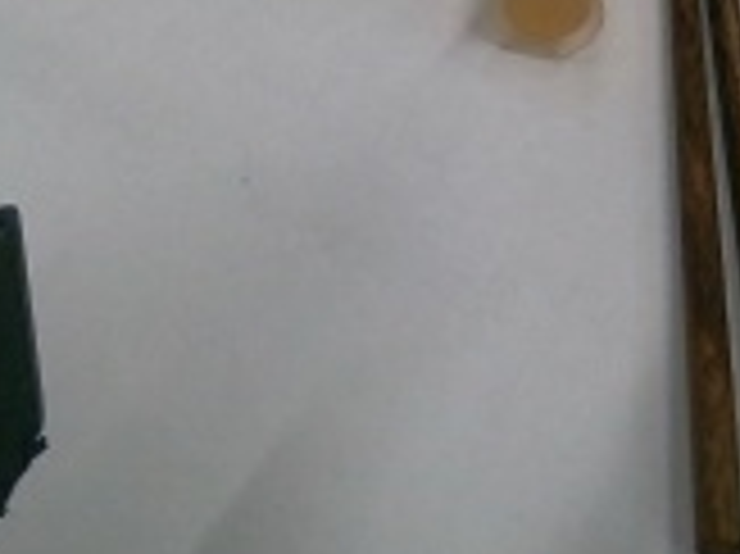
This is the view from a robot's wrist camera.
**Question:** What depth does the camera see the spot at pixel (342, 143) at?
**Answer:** 16.7 cm

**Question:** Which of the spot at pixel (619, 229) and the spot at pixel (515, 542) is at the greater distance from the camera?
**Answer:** the spot at pixel (619, 229)

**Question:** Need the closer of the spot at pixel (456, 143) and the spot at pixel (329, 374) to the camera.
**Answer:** the spot at pixel (329, 374)

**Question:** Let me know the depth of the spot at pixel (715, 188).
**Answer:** 16.4 cm

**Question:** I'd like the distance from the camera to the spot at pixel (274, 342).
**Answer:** 14.6 cm

